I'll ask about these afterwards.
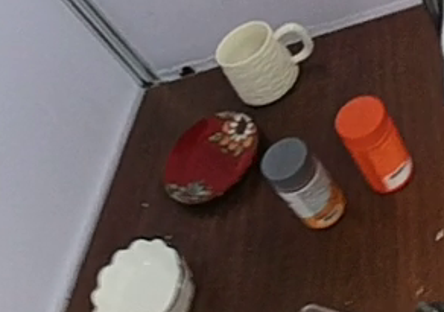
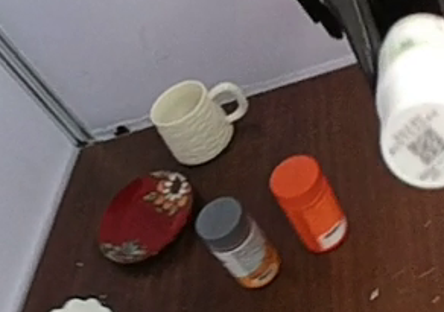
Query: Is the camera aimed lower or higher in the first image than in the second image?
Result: Lower.
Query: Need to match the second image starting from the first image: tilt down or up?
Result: Up.
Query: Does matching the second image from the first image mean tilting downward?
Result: No.
